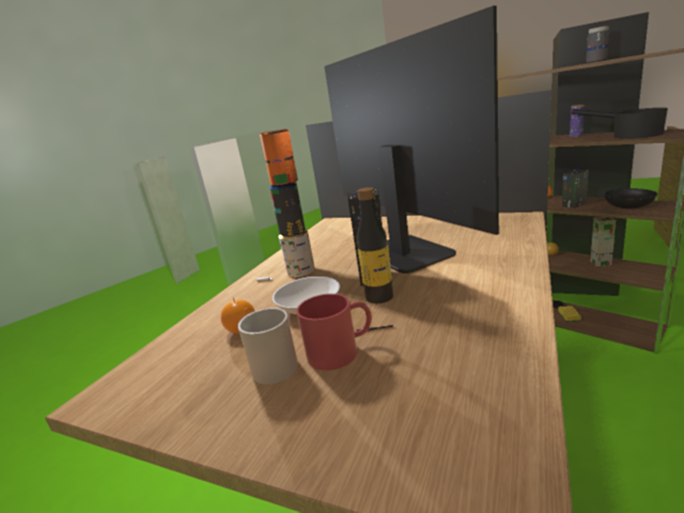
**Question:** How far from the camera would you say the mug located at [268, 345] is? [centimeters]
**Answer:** About 60.3 centimeters.

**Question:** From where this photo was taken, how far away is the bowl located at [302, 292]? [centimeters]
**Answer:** About 89.4 centimeters.

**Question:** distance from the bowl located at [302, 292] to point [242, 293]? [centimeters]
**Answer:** About 17.3 centimeters.

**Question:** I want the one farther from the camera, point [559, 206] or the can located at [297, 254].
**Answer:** Point [559, 206].

